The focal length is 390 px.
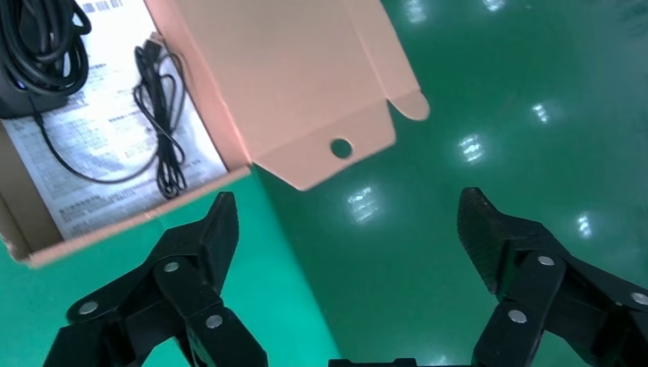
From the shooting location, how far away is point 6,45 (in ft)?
0.910

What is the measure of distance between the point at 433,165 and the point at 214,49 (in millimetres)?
360

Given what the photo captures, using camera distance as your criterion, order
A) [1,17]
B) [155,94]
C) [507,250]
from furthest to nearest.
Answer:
1. [155,94]
2. [1,17]
3. [507,250]

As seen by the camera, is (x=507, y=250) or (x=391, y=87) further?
(x=391, y=87)

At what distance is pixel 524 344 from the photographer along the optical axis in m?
0.076

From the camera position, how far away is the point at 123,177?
34.8 centimetres

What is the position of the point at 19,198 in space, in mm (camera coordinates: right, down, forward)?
(-243, 12, 307)

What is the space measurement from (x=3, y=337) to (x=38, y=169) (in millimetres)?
129

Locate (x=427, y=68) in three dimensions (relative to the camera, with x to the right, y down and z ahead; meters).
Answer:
(0.164, -0.182, 0.618)

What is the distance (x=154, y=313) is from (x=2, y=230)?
0.794ft

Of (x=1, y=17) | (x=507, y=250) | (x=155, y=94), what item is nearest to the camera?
(x=507, y=250)

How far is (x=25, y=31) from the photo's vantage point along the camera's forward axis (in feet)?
0.933

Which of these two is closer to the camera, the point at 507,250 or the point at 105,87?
the point at 507,250

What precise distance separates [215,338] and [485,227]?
0.093 meters

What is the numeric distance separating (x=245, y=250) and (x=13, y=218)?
19.2cm

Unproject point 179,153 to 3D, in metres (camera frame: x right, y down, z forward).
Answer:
(-0.140, -0.029, 0.377)

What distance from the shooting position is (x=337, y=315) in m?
0.440

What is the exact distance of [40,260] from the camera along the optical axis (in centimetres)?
26.0

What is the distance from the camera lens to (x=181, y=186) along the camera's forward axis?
371mm

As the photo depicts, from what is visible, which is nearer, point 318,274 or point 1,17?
point 1,17

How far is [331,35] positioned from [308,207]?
0.186 meters

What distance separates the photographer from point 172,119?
1.248 ft

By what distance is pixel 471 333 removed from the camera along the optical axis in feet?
1.791
